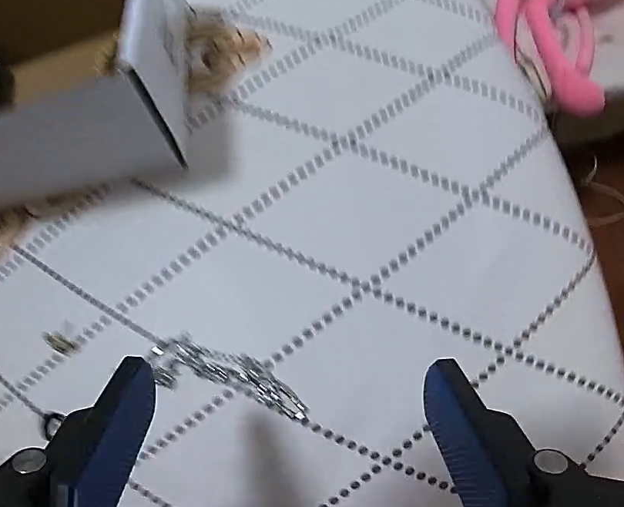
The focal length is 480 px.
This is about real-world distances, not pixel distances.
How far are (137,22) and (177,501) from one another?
0.608ft

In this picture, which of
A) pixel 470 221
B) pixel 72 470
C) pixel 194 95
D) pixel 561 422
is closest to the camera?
pixel 72 470

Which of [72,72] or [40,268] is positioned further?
[72,72]

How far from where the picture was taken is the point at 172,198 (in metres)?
0.21

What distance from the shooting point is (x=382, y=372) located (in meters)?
0.18

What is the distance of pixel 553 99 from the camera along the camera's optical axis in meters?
0.49

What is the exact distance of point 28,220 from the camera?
8.34 inches

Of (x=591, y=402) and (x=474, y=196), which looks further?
(x=474, y=196)

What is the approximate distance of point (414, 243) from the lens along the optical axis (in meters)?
0.19

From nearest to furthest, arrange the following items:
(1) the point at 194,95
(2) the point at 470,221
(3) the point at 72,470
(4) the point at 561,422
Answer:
(3) the point at 72,470 → (4) the point at 561,422 → (2) the point at 470,221 → (1) the point at 194,95

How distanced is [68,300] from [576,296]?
22.3cm

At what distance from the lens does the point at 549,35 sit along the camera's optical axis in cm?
50.8

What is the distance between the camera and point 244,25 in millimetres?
245

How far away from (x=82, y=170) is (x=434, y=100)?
0.17m

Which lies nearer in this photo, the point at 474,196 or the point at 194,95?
the point at 474,196

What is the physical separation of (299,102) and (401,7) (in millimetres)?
91

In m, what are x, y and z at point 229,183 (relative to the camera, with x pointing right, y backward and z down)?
(-0.037, -0.209, -0.031)

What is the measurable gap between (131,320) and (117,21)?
18.4 centimetres

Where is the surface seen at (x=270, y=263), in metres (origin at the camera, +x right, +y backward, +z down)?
(-0.017, -0.195, 0.004)

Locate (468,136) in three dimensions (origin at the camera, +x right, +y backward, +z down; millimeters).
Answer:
(73, -209, -54)

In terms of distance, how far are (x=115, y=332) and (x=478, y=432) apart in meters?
0.16

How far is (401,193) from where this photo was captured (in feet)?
0.66

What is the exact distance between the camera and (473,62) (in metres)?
0.22
